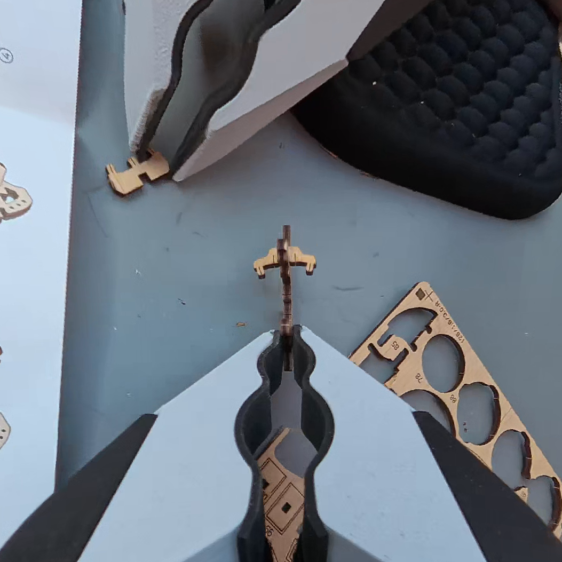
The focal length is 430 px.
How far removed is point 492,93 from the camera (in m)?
0.231

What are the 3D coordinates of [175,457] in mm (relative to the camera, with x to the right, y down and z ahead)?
(-21, 35, 79)

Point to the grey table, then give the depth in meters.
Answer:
(222, 219), 0.163 meters

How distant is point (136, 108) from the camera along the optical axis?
140 mm

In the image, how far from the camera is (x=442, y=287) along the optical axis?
206 millimetres

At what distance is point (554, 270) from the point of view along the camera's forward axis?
9.91 inches

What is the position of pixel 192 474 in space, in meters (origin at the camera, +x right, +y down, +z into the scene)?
(-0.017, 0.037, 0.075)

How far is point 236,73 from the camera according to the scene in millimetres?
146

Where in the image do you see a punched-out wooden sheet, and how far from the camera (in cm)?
[472, 413], 19.3 cm

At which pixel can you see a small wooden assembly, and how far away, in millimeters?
(285,266), 147 millimeters

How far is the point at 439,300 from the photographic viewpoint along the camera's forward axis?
7.56 inches

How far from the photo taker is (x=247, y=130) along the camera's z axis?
14.8 centimetres

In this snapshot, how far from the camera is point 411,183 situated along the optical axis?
0.209 meters
